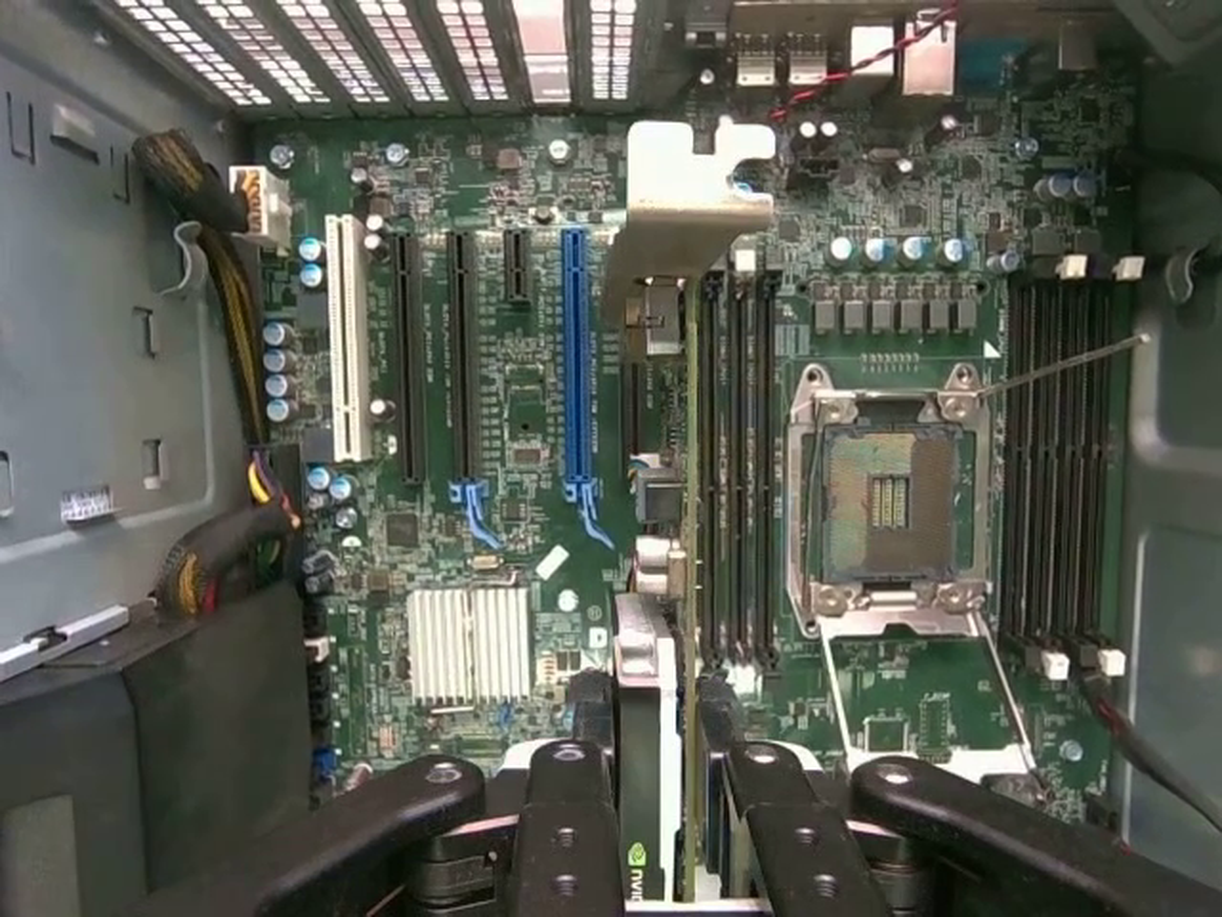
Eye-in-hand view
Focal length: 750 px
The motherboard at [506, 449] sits 27.9 centimeters from the camera.
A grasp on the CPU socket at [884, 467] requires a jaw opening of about 7.6 centimeters.
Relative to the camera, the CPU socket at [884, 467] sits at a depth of 27.9 centimeters.
